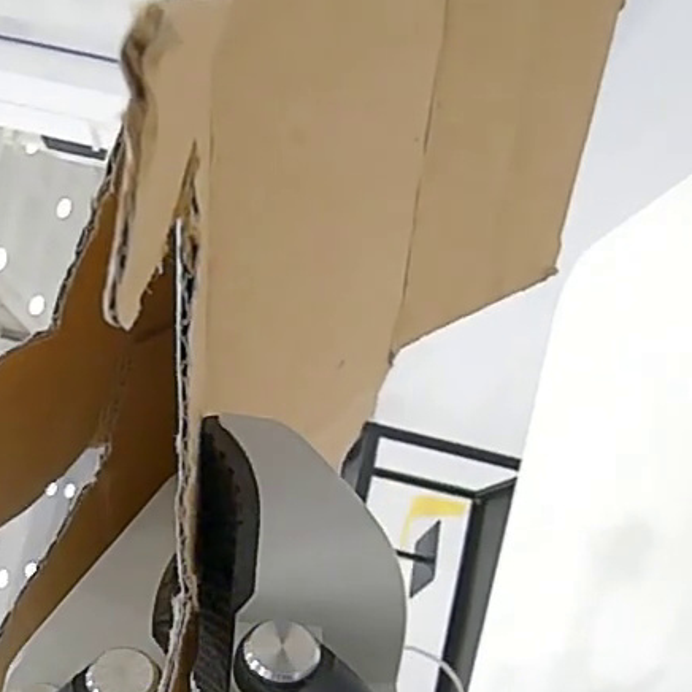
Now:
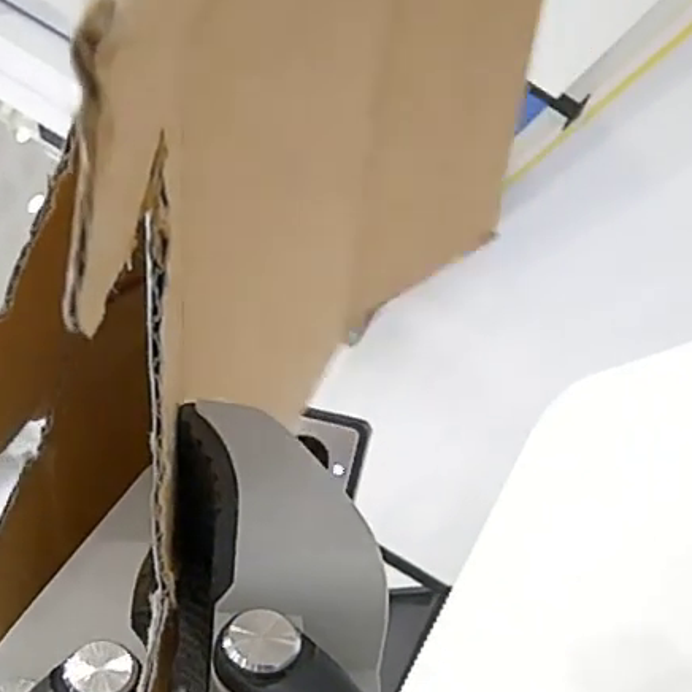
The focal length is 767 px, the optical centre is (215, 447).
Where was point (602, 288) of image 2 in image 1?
[633, 124]
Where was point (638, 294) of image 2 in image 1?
[671, 120]
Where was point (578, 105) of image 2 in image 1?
out of view
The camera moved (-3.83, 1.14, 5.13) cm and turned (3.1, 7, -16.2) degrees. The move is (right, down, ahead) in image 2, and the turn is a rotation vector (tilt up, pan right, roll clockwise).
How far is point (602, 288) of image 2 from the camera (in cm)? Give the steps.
Same point in image 1: (633, 124)
Lens distortion: too large to triangulate
Estimated depth ≈ 234.1 cm
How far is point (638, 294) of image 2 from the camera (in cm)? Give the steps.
Same point in image 1: (671, 120)
Lens distortion: too large to triangulate
Estimated depth ≈ 210.1 cm
